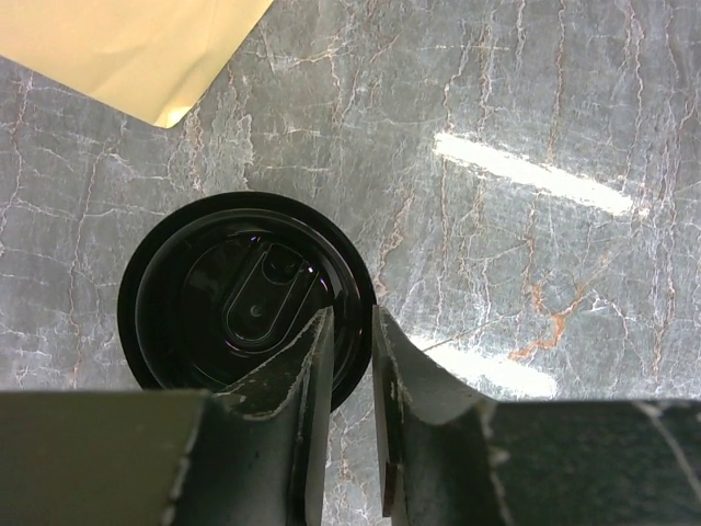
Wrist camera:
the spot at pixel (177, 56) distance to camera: 136 mm.
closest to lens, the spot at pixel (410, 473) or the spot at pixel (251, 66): The spot at pixel (410, 473).
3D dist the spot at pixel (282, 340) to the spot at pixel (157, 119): 97 mm.
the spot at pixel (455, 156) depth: 184 mm.
